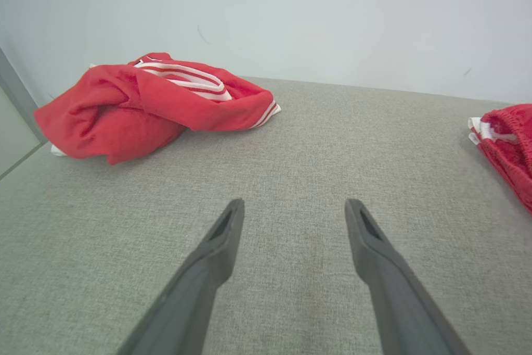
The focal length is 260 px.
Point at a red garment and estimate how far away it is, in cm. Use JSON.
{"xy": [122, 113], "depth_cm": 19.7}
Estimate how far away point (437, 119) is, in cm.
30.0
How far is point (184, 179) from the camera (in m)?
0.209
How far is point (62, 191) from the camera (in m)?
0.205
